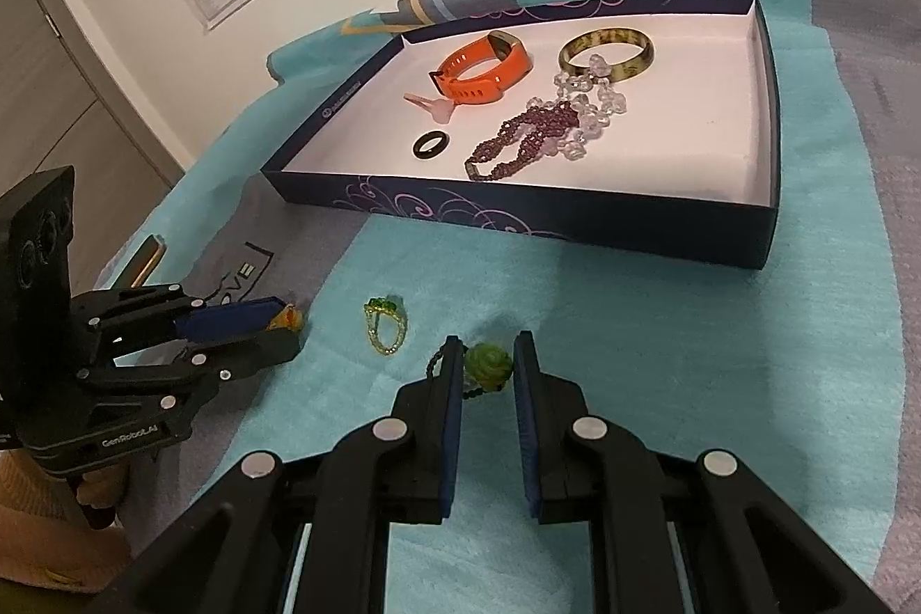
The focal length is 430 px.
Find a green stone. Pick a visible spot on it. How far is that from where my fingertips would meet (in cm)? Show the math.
Where the fingertips would meet: pixel (489, 361), depth ~ 12.9 cm
Green stone: pixel (385, 326), depth ~ 17.7 cm
Forward = object depth - fingertip depth = 17.7 - 12.9 = 4.8 cm
Right of the fingertips ~ -4.4 cm
Down from the fingertips ~ -0.1 cm
Distance = sqrt(forward**2 + right**2 + down**2) = sqrt(4.8**2 + (-4.4)**2 + (-0.1)**2) = 6.5 cm
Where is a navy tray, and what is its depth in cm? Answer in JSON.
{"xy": [516, 215], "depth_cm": 17.0}
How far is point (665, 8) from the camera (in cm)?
23.0
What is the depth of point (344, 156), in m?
0.286
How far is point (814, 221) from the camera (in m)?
0.130
